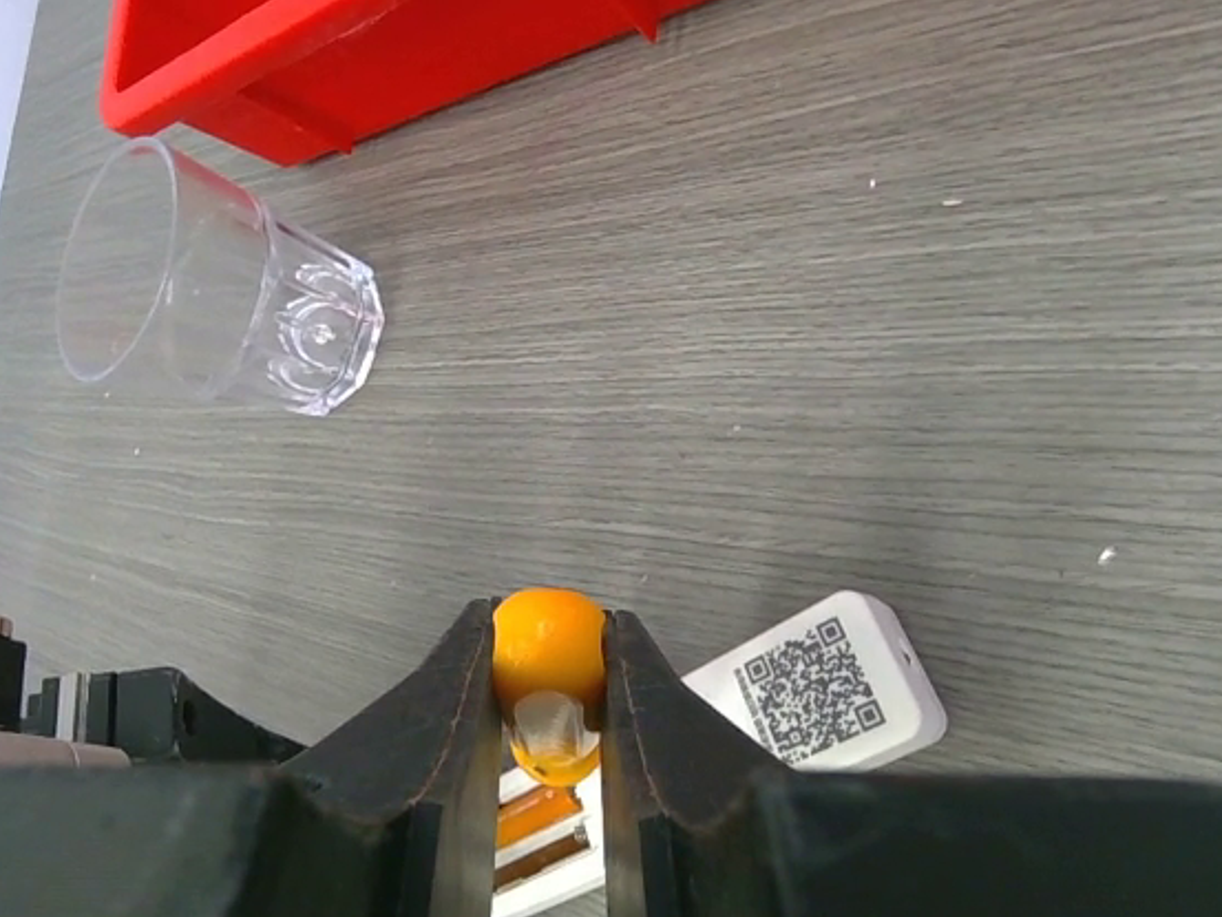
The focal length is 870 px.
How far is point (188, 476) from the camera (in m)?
0.409
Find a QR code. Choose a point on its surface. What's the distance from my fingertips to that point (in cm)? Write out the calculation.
Where the fingertips would meet: at (550, 625), depth ≈ 14.9 cm
QR code: at (807, 688), depth ≈ 19.1 cm
Forward = object depth - fingertip depth = 19.1 - 14.9 = 4.2 cm
Right of the fingertips ≈ 5.6 cm
Down from the fingertips ≈ 1.9 cm
Straight-line distance = √(forward² + right² + down²) = √(4.2² + 5.6² + 1.9²) = 7.3 cm
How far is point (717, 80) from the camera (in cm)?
25.2
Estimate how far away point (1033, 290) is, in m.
0.192
